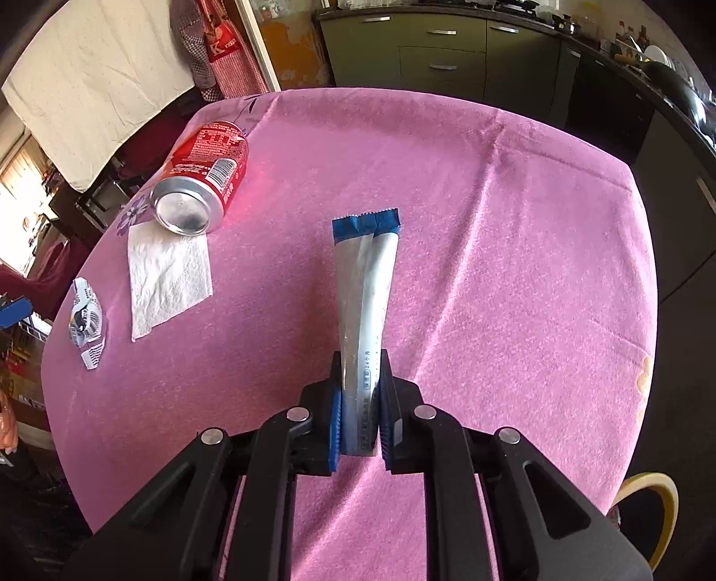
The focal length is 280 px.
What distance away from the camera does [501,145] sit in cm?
18.5

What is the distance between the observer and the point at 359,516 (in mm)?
100

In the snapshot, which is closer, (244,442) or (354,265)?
(244,442)

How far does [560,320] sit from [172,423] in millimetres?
244

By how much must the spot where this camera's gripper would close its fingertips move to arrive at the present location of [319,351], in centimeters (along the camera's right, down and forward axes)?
(-2.0, -0.7, 1.4)

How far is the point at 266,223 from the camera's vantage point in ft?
0.639

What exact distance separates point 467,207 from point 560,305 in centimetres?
9.0

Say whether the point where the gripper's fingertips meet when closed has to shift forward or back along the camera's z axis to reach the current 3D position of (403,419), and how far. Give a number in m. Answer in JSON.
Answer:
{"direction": "back", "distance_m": 0.050}

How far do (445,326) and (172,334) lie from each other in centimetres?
17.9

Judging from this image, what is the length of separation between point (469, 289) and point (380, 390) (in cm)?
8.3

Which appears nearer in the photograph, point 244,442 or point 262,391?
point 244,442

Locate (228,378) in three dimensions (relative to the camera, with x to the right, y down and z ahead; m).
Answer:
(-0.074, 0.049, 0.143)

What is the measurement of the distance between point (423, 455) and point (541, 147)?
247 mm

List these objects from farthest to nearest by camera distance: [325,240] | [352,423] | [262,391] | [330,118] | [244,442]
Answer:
[330,118], [325,240], [262,391], [352,423], [244,442]

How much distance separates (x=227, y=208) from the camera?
19.6cm

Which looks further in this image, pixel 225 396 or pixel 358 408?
pixel 225 396

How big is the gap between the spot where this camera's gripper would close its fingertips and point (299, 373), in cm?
3.2

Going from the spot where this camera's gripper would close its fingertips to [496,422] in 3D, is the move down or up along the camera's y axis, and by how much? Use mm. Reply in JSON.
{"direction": "down", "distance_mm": 26}

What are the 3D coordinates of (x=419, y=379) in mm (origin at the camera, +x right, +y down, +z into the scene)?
(31, 41, 128)

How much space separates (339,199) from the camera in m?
0.194

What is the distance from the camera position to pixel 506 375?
0.120 metres

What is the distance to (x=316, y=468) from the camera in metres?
0.067

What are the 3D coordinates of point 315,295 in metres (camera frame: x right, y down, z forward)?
(-0.023, 0.000, 0.159)

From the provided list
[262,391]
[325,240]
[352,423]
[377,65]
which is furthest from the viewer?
[377,65]

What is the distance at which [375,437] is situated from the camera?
92 millimetres

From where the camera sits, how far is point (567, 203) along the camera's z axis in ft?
0.510

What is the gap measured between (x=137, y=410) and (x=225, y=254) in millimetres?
138
